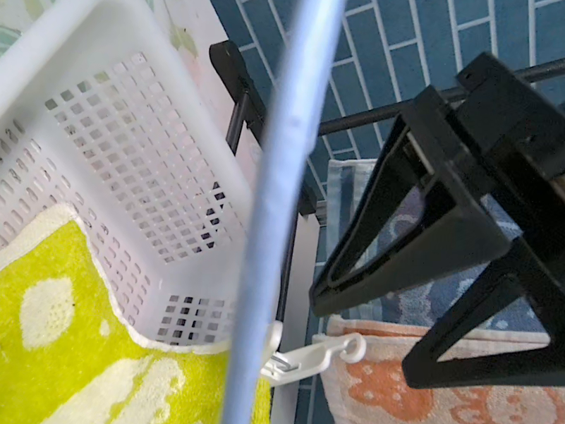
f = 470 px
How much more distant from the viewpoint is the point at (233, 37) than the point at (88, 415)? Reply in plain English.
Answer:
The camera's distance to the point at (233, 37) is greater than its distance to the point at (88, 415) by 15.6 inches.
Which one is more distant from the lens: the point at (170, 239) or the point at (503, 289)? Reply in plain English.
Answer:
Of the point at (170, 239) and the point at (503, 289), the more distant from the viewpoint is the point at (170, 239).
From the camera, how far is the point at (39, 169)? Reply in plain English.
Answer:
The depth at the point at (39, 169) is 12.1 inches.
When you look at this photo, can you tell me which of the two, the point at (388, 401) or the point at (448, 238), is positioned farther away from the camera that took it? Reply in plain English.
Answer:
Between the point at (448, 238) and the point at (388, 401), the one that lies farther from the camera is the point at (388, 401).
